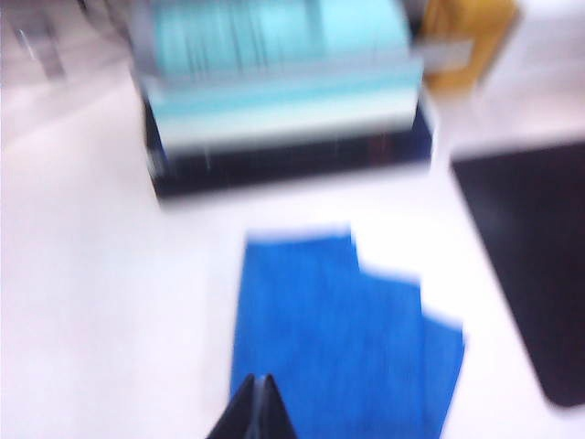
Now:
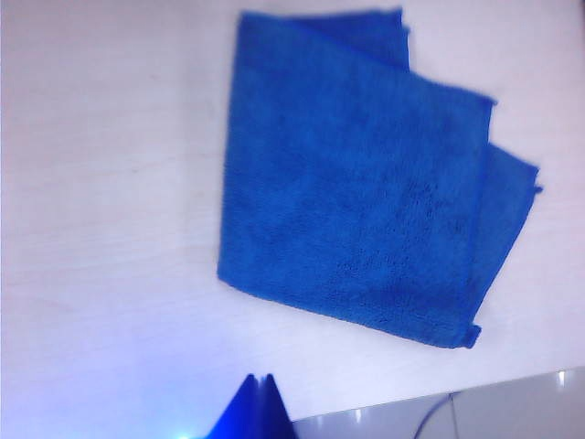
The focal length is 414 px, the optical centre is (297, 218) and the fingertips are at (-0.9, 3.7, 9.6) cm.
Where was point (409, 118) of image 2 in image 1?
[362, 300]
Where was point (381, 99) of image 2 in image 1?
[342, 288]
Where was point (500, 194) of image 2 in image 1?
[437, 350]
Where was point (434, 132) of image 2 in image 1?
[381, 309]
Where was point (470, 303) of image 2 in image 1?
[430, 432]
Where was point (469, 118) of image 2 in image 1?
[404, 299]
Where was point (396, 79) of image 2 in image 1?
[350, 276]
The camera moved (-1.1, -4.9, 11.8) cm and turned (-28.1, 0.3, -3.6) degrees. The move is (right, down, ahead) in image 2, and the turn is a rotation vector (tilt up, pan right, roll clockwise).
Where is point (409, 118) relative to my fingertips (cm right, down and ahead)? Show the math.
In image 1: (362, 300)
Lens distortion: small
With the camera's turn undone = (362, 300) rotated by (28.1, -0.3, 3.6) degrees = (362, 96)
Shift in x = 362 - 409 = -47 px
Pixels from centre = 362 - 297 = 65 px
Depth = (focal length * move right - pixels from centre * move ahead) / shift = (414 * (-1.1) - 65 * 11.8) / (-47) = (-455.4 - 767) / (-47) = -1222.4 / (-47) = 26.0 cm
Right of the camera: about 6.9 cm
Down from the camera: about -6.2 cm
Offset = (right, down, depth) - fingertips = (6.9, -6.2, 26.0) - (-0.9, 3.7, 9.6) = (7.8, -9.9, 16.4) cm
Between the fingers? no
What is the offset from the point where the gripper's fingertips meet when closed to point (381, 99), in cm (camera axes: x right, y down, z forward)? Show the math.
In image 1: (342, 288)
Lens distortion: small
With the camera's turn undone = (342, 288) rotated by (28.1, -0.3, 3.6) degrees = (343, 82)
Shift in x = 343 - 381 = -38 px
Pixels from centre = 343 - 297 = 46 px
Depth = (focal length * move right - pixels from centre * move ahead) / shift = (414 * (-1.1) - 46 * 11.8) / (-38) = (-455.4 - 542.8) / (-38) = -998.2 / (-38) = 26.3 cm
Right of the camera = (x - centre x) * depth / focal length = (381 - 297) * 26.3 / 414 = 5.3 cm
Down from the camera = (y - centre y) * depth / focal length = (99 - 218) * 26.3 / 414 = -7.6 cm
Offset = (right, down, depth) - fingertips = (5.3, -7.6, 26.3) - (-0.9, 3.7, 9.6) = (6.2, -11.3, 16.7) cm
Between the fingers? no
